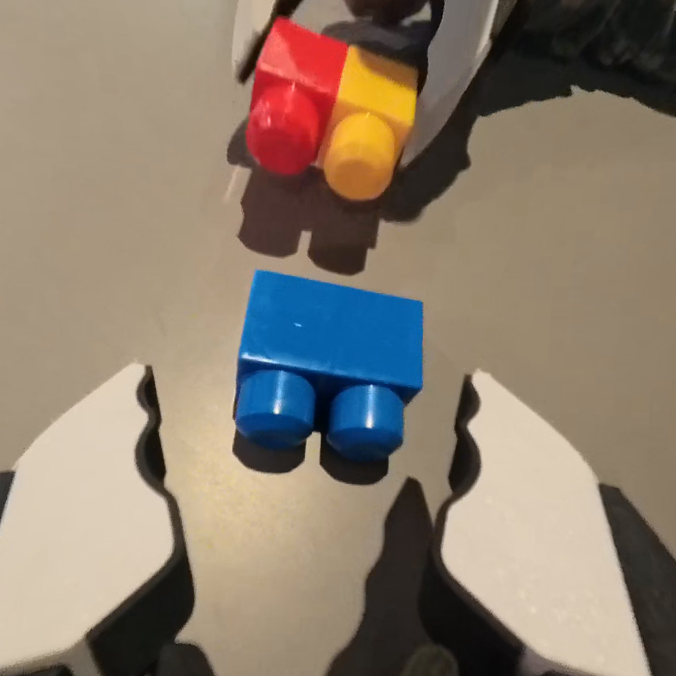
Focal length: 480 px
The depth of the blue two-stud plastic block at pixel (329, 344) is 17 cm.
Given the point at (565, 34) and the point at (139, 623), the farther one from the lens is the point at (565, 34).
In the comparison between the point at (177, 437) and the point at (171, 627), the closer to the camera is the point at (171, 627).
